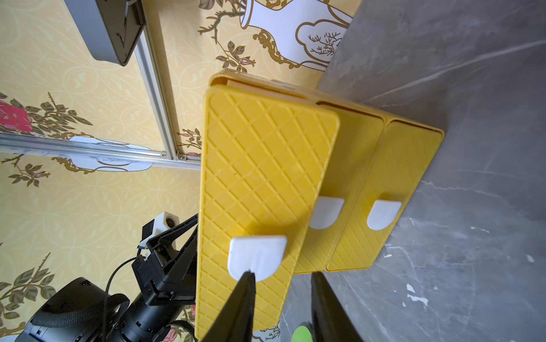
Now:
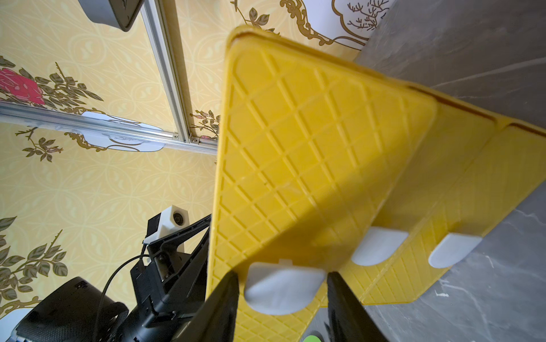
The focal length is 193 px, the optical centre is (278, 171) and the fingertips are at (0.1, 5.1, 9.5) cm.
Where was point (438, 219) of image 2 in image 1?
[368, 192]
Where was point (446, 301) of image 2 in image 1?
[390, 260]
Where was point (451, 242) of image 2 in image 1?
[380, 206]
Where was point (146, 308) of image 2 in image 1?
[149, 290]
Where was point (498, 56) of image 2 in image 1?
[405, 75]
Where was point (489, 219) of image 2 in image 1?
[405, 189]
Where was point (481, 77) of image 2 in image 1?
[397, 91]
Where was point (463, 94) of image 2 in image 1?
[389, 103]
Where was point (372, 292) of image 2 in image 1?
[333, 258]
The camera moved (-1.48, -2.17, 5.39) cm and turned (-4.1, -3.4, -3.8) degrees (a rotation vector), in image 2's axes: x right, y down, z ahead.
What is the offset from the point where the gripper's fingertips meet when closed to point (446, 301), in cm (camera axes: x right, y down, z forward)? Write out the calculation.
Same point in image 1: (390, 260)
Lens distortion: small
Corrected for the turn = (390, 260) rotated by (4.1, 3.4, 3.8) degrees = (396, 254)
Disparity in x = 396 - 446 = -50 px
Pixels from centre = 396 - 278 = 118 px
Depth = (focal length * move right - pixels from centre * move ahead) / disparity = (193 * (-1.48) - 118 * 5.39) / (-50) = (-285.64 - 636.02) / (-50) = -921.66 / (-50) = 18.4 cm
Right of the camera: about 16.1 cm
Down from the camera: about 11.6 cm
Offset = (right, down, depth) - fingertips = (16.1, 11.6, 18.4) - (0.1, 5.1, 9.5) = (16.0, 6.5, 8.9) cm
Would closing now pinch that exact spot? no
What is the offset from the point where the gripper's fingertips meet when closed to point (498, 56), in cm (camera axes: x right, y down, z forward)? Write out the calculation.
Same point in image 1: (405, 75)
Lens distortion: small
Corrected for the turn = (405, 75) rotated by (4.1, 3.4, 3.8) degrees = (435, 62)
Disparity in x = 435 - 498 = -63 px
Pixels from centre = 435 - 278 = 157 px
Depth = (focal length * move right - pixels from centre * move ahead) / disparity = (193 * (-1.48) - 157 * 5.39) / (-63) = (-285.64 - 846.23) / (-63) = -1131.87 / (-63) = 18.0 cm
Right of the camera: about 20.7 cm
Down from the camera: about -10.2 cm
Offset = (right, down, depth) - fingertips = (20.7, -10.2, 18.0) - (0.1, 5.1, 9.5) = (20.6, -15.3, 8.5) cm
Would closing now pinch that exact spot? no
